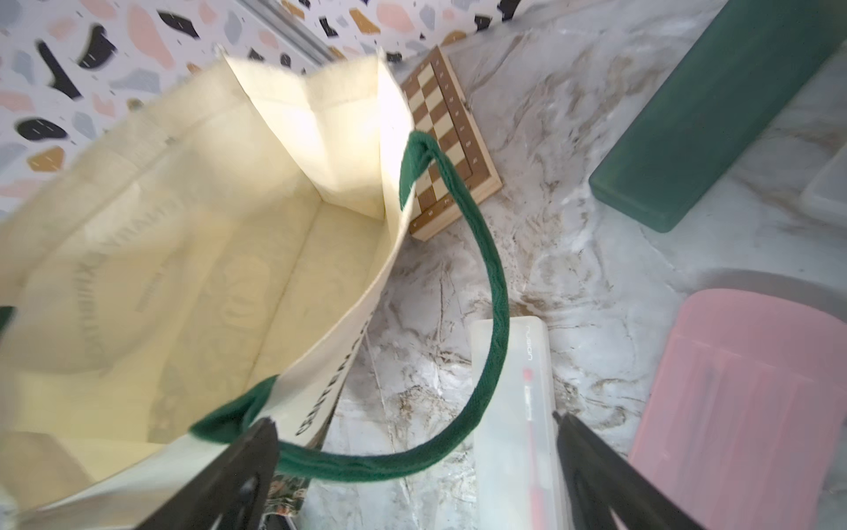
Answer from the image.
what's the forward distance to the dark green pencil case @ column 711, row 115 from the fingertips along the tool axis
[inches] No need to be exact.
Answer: 7
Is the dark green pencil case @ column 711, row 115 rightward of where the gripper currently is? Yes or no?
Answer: yes
